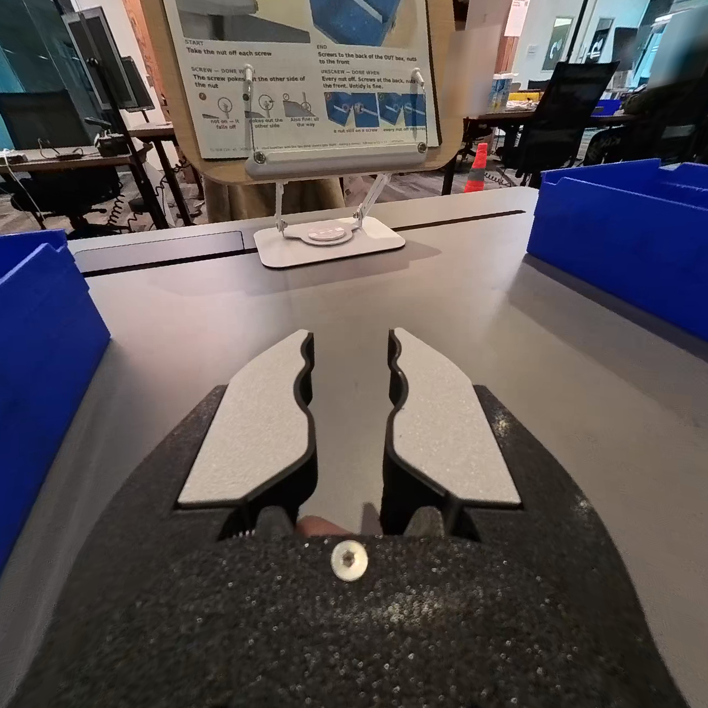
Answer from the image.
Of the surface at (535,104) and the surface at (327,110), the camera is farther from the surface at (535,104).
Subtracting the depth of the surface at (260,631) from that of the surface at (172,0) gives 24.2 centimeters.
Of the surface at (606,428) and the surface at (608,153), the more remote from the camera is the surface at (608,153).
The Euclidean distance from the surface at (260,631) to the surface at (610,409) measures 27.3 centimeters.
